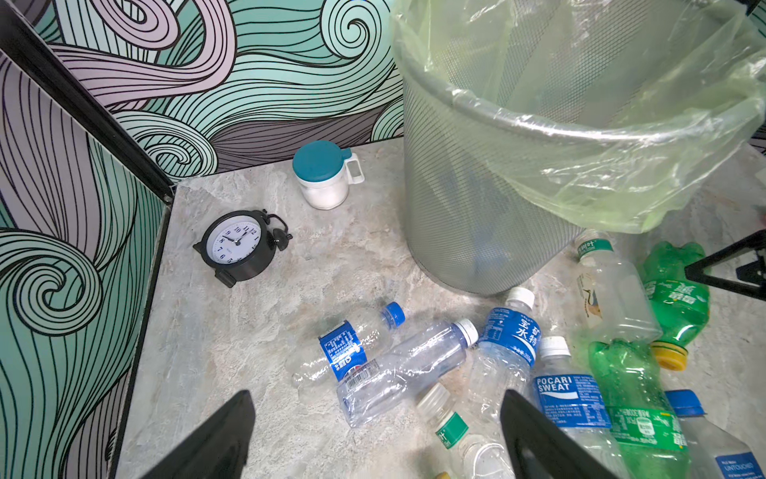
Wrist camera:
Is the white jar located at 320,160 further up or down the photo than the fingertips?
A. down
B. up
B
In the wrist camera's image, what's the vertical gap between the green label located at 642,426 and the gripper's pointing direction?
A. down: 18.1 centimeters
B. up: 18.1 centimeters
A
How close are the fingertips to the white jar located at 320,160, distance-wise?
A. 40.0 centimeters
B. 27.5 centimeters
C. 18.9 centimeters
A
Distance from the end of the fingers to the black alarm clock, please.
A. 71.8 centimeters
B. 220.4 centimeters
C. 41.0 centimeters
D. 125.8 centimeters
C
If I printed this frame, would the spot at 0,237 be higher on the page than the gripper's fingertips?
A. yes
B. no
A
